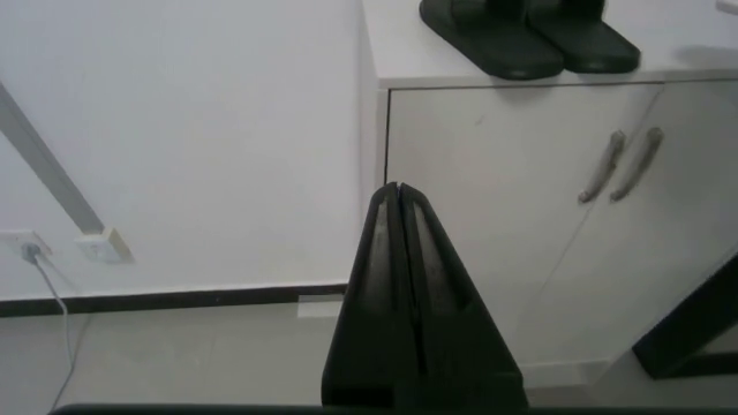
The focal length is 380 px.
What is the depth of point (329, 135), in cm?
72.9
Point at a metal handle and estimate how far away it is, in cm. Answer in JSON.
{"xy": [654, 136], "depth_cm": 39.8}
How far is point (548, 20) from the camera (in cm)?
39.2
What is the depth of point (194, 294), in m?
1.026
